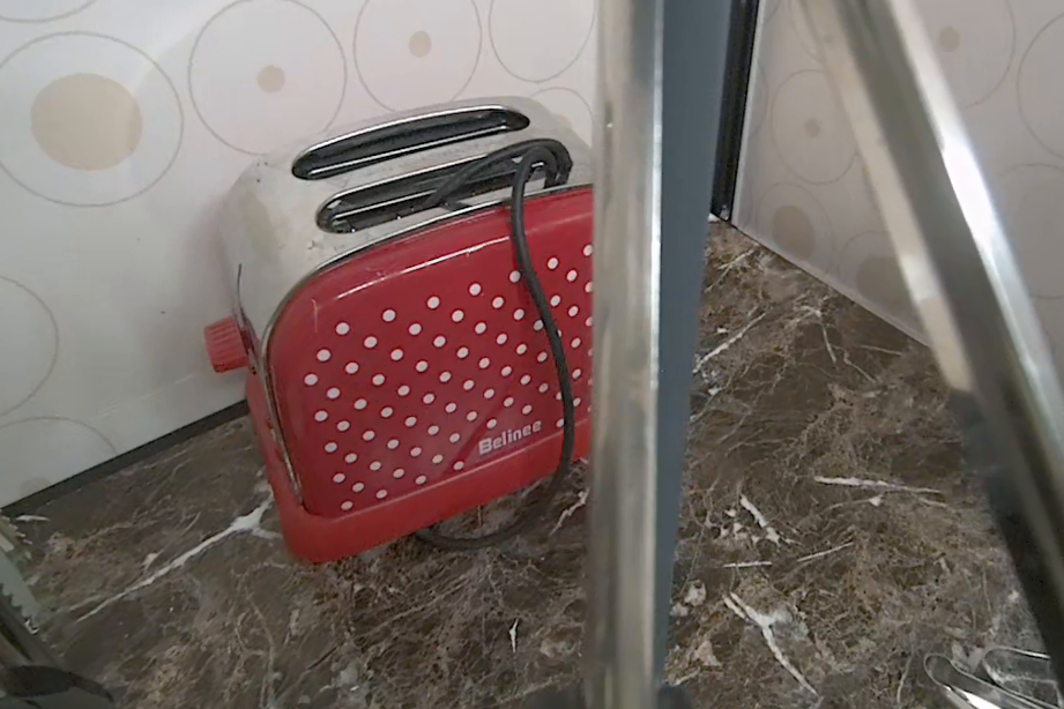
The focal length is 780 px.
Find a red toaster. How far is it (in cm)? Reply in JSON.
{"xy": [397, 351], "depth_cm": 41.7}
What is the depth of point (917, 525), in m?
0.51
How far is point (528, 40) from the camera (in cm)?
64.4
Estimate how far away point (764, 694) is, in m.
0.42
